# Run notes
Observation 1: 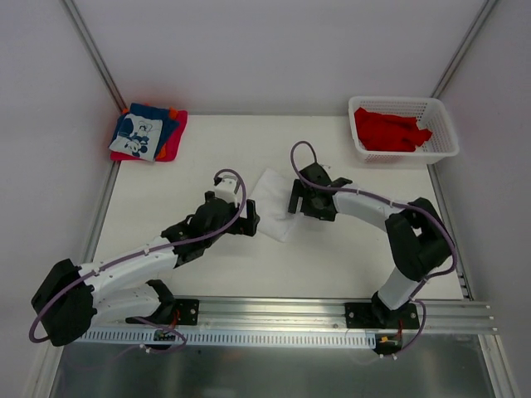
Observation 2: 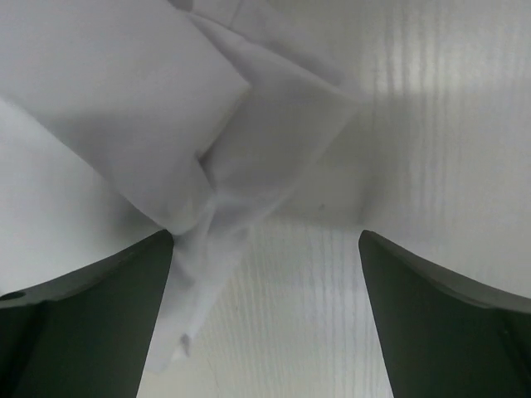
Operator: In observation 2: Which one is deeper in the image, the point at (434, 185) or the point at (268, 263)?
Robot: The point at (268, 263)
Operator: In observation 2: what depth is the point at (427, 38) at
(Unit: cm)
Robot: 12.9 cm
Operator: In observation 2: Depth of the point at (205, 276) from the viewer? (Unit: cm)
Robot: 18.6 cm
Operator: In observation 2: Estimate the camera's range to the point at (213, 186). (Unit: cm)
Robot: 16.2 cm
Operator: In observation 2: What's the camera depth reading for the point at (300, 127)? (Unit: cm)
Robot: 14.9 cm
